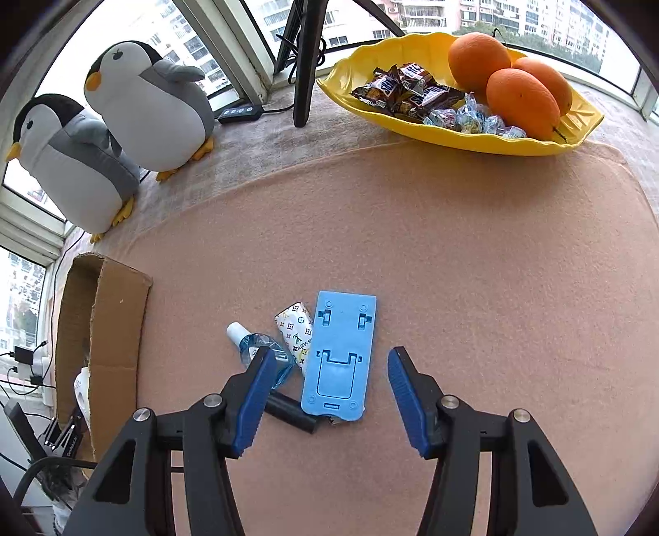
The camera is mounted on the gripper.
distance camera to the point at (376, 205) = 18.2 centimetres
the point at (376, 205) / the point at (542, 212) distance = 14.1 centimetres
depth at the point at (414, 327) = 15.2 centimetres
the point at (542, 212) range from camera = 14.5 centimetres
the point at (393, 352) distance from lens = 10.8 centimetres
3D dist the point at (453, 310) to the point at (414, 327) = 2.8 centimetres
